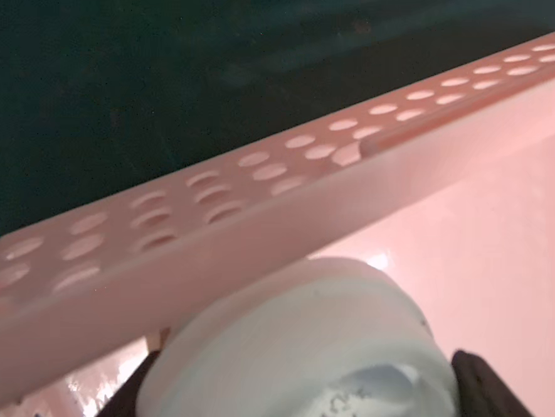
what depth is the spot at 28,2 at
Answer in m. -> 0.110
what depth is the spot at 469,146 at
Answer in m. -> 0.070
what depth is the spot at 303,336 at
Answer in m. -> 0.076
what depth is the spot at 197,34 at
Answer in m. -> 0.125
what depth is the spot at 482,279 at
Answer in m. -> 0.197
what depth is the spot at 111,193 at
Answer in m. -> 0.134
